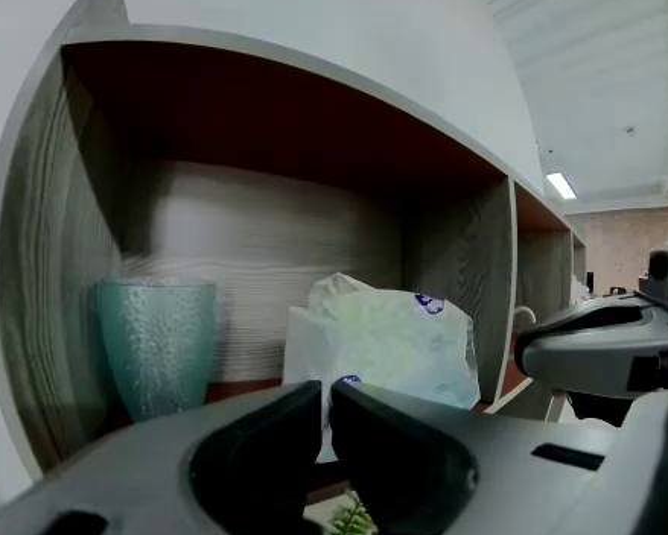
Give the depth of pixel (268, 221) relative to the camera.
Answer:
20.8 cm
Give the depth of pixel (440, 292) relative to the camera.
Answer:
23.1 cm
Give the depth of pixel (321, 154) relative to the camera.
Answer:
16.8 cm
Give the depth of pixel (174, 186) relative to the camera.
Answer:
16.8 cm
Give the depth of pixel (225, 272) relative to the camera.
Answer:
19.1 cm
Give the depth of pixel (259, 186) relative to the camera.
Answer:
20.3 cm
